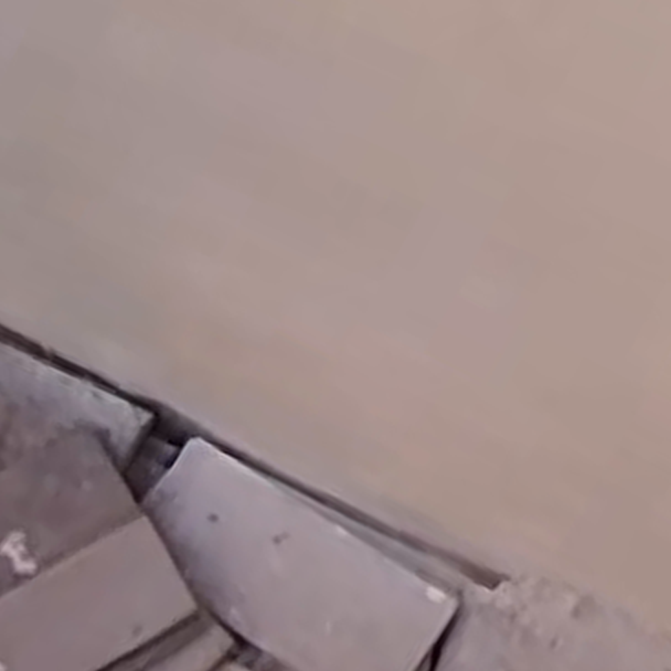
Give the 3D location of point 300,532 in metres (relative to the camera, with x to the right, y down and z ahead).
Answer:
(-0.021, 0.119, 0.830)

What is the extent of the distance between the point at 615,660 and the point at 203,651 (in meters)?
0.230

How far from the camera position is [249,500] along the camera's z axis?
84.7cm

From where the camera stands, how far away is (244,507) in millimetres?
847

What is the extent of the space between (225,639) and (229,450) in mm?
141

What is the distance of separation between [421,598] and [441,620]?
17 mm

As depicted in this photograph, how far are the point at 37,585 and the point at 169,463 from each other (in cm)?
12.9

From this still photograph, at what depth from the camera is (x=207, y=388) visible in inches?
32.53

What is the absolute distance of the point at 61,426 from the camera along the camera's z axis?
2.819 ft

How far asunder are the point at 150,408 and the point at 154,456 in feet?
0.104

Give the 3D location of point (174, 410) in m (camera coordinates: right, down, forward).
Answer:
(-0.103, 0.048, 0.868)

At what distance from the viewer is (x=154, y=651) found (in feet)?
2.537

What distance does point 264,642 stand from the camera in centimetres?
78.8

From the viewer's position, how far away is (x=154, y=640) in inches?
30.41

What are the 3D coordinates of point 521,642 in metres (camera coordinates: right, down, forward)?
(0.107, 0.175, 0.787)

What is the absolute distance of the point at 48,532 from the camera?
0.817m

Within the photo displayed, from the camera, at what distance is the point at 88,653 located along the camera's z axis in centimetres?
76.5

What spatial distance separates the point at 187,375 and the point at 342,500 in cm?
13.3
